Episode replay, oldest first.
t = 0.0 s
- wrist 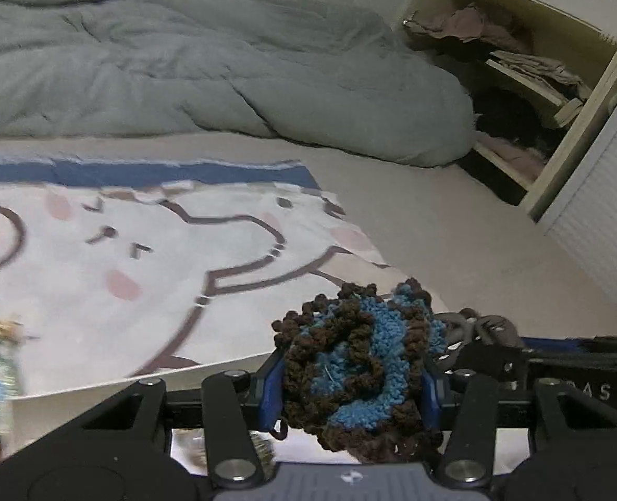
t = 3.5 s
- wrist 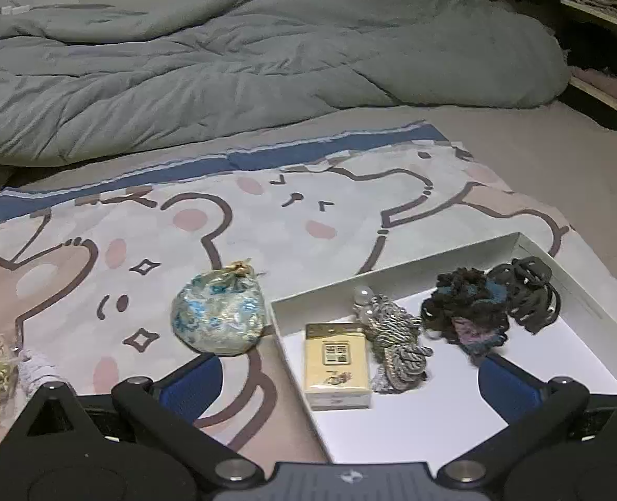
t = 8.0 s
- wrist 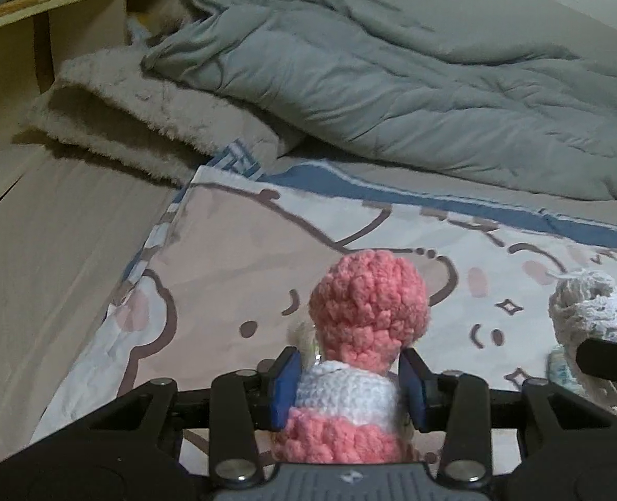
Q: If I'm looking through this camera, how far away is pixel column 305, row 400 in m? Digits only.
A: 0.120
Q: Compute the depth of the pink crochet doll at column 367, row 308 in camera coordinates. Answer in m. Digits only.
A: 0.138
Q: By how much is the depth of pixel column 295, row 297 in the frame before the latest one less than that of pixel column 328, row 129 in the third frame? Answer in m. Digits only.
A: 0.290
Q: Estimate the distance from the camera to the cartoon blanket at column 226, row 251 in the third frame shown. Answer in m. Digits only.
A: 0.444
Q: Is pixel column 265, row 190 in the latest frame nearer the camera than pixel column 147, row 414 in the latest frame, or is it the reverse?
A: pixel column 147, row 414 in the latest frame
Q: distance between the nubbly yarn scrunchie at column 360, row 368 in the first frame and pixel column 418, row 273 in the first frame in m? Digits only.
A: 0.464
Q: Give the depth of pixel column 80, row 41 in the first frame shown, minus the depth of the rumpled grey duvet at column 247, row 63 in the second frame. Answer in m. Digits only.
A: -0.191
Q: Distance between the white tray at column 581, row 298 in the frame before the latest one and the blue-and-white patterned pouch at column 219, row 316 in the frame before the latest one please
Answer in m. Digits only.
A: 0.385
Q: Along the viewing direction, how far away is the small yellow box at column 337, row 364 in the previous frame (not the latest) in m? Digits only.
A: 0.316
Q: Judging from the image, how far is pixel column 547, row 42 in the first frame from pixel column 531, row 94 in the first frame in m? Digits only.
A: 0.354
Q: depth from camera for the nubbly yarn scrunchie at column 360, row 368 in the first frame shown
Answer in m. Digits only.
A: 0.127
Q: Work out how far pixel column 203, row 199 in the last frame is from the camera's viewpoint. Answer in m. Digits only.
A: 0.482
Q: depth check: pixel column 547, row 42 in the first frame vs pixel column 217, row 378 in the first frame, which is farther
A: pixel column 547, row 42 in the first frame
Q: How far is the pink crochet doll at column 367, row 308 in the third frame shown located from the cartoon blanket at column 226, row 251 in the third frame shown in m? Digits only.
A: 0.327
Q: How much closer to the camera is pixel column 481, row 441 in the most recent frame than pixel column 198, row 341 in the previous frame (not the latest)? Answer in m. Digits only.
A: 0.280
